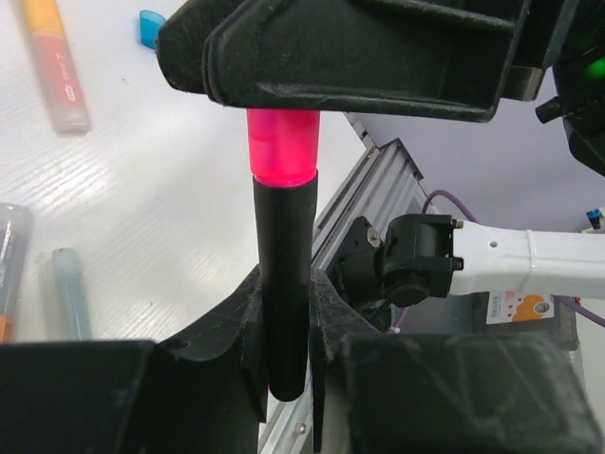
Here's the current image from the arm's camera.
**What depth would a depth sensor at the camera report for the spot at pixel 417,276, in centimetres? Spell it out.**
Thirty-six centimetres

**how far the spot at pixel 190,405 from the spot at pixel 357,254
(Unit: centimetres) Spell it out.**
Forty-one centimetres

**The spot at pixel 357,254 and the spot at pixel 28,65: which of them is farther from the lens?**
The spot at pixel 357,254

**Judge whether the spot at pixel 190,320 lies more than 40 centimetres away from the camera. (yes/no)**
No

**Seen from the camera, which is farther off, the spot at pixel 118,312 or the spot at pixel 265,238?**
The spot at pixel 118,312

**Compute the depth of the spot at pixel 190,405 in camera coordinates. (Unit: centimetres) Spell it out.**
Five centimetres

